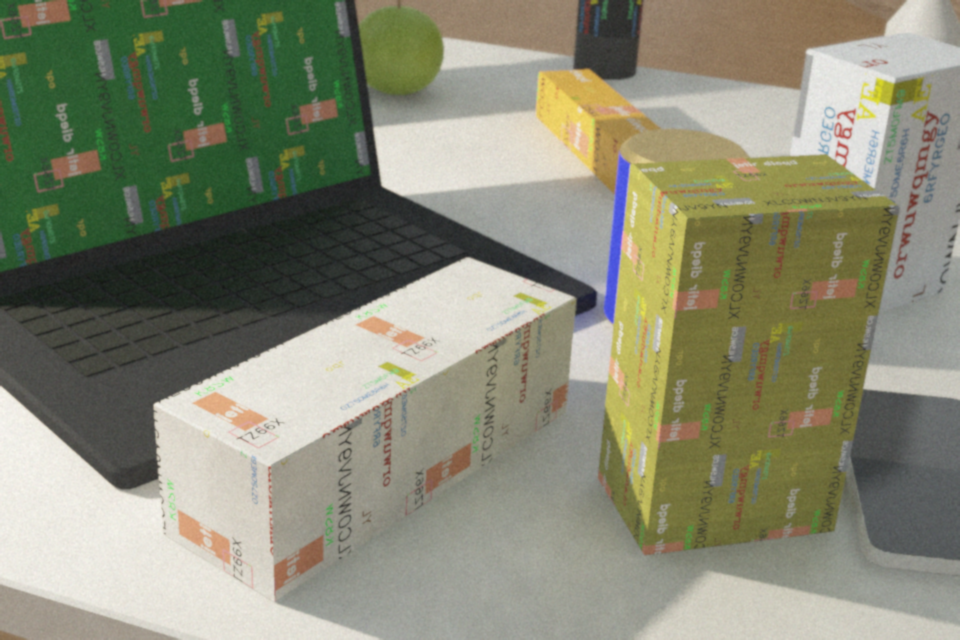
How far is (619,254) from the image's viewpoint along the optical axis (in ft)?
2.54

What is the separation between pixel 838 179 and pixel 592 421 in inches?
7.68

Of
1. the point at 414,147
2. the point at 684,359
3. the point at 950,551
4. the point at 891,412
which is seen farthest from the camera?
the point at 414,147

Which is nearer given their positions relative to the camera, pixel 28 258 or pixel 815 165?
pixel 815 165

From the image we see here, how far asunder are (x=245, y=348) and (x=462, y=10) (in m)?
4.03

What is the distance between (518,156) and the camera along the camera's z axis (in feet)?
3.47

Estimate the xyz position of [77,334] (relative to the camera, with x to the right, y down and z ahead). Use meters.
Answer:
(-0.220, 0.008, 0.738)

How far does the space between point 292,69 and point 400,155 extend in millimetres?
168

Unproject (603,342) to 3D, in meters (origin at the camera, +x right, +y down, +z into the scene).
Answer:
(0.072, 0.013, 0.784)

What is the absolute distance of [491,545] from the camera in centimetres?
60.4

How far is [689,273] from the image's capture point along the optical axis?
54.1 cm

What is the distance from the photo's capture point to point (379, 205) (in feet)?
3.03

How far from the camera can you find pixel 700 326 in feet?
1.82

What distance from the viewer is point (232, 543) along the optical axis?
0.57 metres

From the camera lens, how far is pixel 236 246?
33.51 inches

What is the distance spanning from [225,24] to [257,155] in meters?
0.09

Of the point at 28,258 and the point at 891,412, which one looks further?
the point at 28,258
